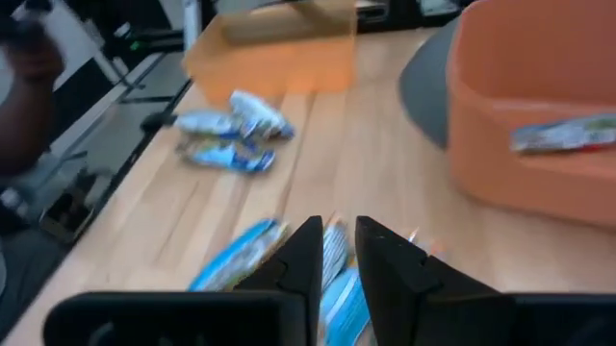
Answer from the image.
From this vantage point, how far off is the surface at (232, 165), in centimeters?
roughly 36.4 cm
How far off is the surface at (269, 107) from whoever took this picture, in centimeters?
roughly 41.4 cm
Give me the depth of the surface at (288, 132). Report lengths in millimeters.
roughly 388 mm
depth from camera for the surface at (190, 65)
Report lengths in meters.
roughly 0.445 m
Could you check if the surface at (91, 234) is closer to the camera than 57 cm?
yes
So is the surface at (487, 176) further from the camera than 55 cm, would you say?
no
